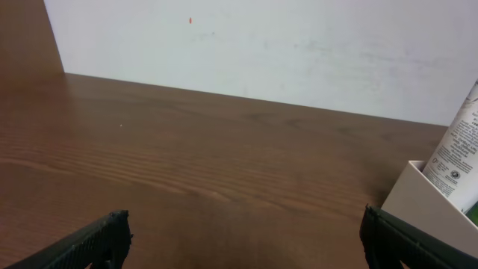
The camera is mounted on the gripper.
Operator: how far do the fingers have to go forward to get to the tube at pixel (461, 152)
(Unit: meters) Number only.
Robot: 0.127
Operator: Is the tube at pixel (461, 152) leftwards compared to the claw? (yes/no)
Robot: no
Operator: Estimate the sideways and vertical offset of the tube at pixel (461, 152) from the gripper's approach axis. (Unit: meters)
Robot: 0.211 to the right; 0.043 down
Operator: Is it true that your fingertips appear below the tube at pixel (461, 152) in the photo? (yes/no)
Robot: yes
